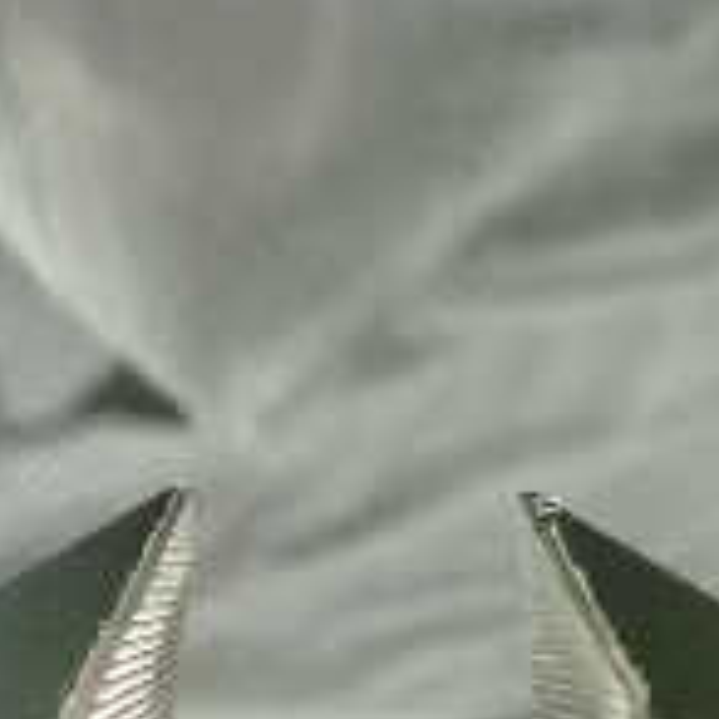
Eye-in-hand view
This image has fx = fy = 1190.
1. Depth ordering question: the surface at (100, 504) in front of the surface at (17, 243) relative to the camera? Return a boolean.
False
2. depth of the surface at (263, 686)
31.7 cm.
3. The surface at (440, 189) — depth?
20.6 cm.
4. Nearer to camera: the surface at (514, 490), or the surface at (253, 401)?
The surface at (253, 401).
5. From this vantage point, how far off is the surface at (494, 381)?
25.1 cm.
